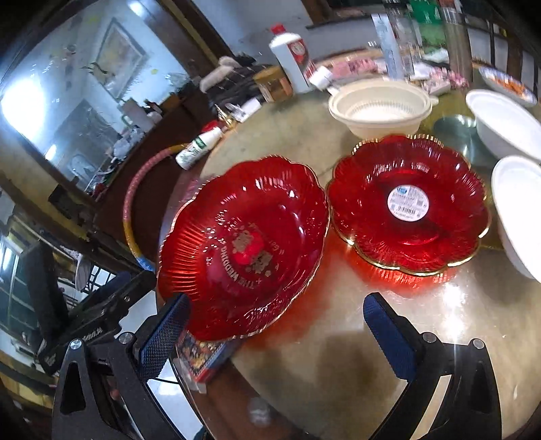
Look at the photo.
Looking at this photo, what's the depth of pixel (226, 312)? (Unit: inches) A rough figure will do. around 8 in
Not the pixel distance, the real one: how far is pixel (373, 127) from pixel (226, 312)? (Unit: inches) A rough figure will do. around 10 in
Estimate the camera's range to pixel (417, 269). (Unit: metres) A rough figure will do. around 0.12 m
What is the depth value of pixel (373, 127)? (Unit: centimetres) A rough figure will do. around 20 cm
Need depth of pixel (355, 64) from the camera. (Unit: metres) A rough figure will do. around 0.35 m
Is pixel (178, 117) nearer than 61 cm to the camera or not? no
